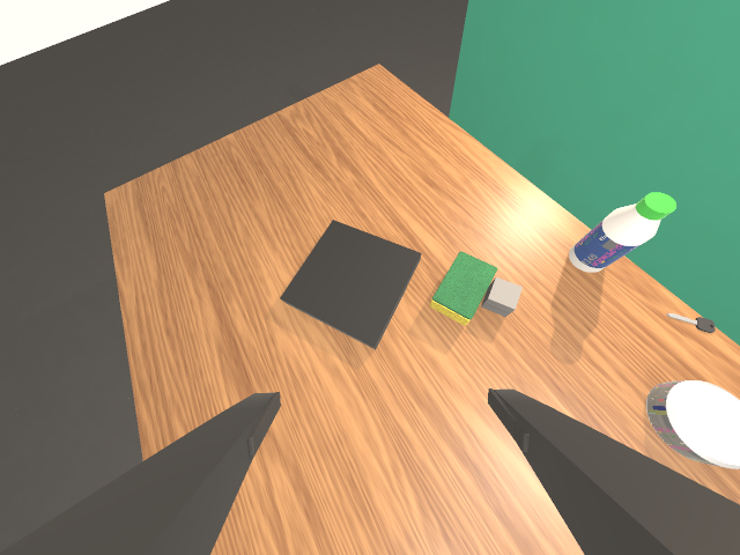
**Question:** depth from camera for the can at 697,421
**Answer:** 11.1 in

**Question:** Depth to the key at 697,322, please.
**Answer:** 13.8 in

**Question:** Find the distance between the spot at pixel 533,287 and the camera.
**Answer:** 15.7 in

